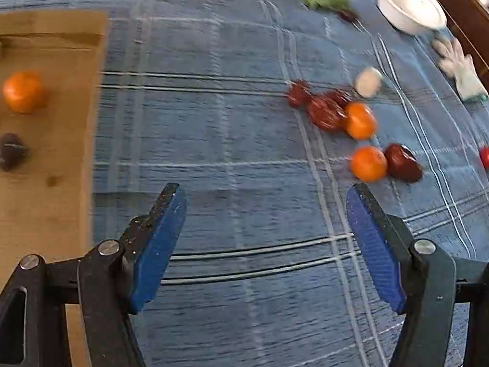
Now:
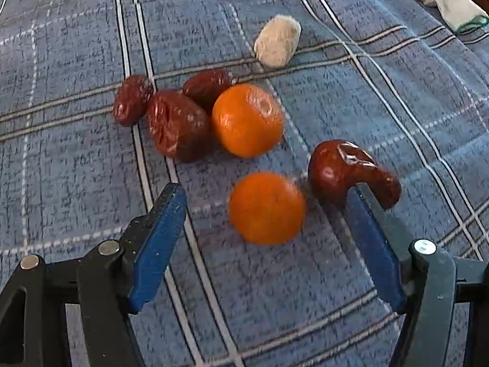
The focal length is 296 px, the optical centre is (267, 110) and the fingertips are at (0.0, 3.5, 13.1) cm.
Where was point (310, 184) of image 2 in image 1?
[386, 162]
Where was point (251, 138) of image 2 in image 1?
[364, 131]
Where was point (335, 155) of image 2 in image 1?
[399, 151]
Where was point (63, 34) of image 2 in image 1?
[237, 32]
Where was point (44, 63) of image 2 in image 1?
[225, 48]
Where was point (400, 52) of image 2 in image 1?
[427, 104]
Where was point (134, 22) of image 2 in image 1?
[286, 42]
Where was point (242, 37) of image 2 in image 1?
[347, 73]
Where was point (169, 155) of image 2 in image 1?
[326, 128]
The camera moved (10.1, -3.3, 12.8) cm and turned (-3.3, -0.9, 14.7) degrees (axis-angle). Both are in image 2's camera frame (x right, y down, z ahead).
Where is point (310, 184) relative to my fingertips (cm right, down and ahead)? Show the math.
Match in image 1: (386, 162)
Lens distortion: too large to triangulate
Depth by eye ≈ 13.6 cm
Right of the camera = (x - centre x) × depth / focal length = (310 - 267) × 13.6 / 296 = 2.0 cm
Down from the camera = (y - centre y) × depth / focal length = (184 - 110) × 13.6 / 296 = 3.4 cm
Offset = (right, down, depth) - fingertips = (2.0, 3.4, 13.6) - (0.0, 3.5, 13.1) = (2.0, -0.1, 0.5) cm
Between the fingers? maybe
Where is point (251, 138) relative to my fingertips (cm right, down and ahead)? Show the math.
Match in image 1: (364, 131)
Lens distortion: small
Corrected for the turn = (364, 131) rotated by (3.3, 0.9, -14.7) degrees = (369, 88)
Parallax in x = 369 - 251 = 118 px
Pixels from centre = 369 - 267 = 102 px
Depth = (focal length × move right - pixels from centre × move ahead) / parallax = (296 × 10.1 - 102 × 12.8) / 118 = (2989.6 - 1305.6) / 118 = 1684 / 118 = 14.3 cm
Right of the camera = (x - centre x) × depth / focal length = (251 - 267) × 14.3 / 296 = -0.8 cm
Down from the camera = (y - centre y) × depth / focal length = (138 - 110) × 14.3 / 296 = 1.4 cm
Offset = (right, down, depth) - fingertips = (-0.8, 1.4, 14.3) - (0.0, 3.5, 13.1) = (-0.8, -2.1, 1.2) cm
Between the fingers? no
